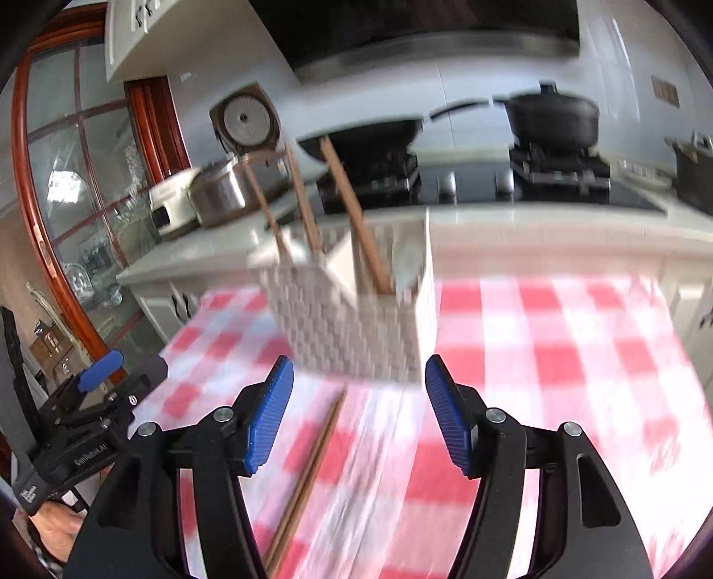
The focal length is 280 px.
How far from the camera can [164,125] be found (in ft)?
2.967

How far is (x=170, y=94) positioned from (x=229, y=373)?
1.426 metres

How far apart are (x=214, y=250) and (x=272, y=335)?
28.1 cm

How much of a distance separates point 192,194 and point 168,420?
2.167 ft

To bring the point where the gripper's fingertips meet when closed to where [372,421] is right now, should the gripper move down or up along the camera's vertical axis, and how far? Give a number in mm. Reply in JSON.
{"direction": "down", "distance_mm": 82}

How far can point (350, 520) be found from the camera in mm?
159

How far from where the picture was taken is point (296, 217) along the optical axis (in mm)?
529

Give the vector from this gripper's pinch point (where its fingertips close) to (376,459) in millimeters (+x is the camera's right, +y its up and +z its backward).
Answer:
(15, -103, -74)

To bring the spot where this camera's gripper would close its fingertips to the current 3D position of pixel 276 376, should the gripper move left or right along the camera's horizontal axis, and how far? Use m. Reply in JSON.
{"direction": "left", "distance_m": 0.033}

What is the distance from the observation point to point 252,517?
0.167 metres

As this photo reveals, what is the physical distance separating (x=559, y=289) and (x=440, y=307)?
0.599 ft

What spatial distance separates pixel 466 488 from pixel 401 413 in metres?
0.096

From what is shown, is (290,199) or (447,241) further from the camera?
(290,199)

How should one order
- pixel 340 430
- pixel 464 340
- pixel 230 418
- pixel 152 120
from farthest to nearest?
pixel 152 120, pixel 464 340, pixel 340 430, pixel 230 418

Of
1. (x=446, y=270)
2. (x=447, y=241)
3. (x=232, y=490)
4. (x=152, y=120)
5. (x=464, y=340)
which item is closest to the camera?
(x=232, y=490)

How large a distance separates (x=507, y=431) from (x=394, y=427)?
0.182m

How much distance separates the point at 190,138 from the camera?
3.243 ft

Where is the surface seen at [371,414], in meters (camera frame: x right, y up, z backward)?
(0.013, -0.114, -0.244)

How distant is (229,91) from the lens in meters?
0.814

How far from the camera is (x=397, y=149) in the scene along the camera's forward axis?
1.772ft

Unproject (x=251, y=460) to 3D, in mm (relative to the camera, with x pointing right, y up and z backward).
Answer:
(-30, -46, -63)

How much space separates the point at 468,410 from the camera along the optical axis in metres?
0.078

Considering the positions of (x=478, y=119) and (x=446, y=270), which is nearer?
(x=446, y=270)

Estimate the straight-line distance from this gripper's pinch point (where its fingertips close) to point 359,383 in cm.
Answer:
16.1

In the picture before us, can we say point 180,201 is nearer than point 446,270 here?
No

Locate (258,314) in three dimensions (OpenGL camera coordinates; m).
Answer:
(-0.170, -0.033, -0.448)

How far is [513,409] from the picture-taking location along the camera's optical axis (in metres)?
0.205
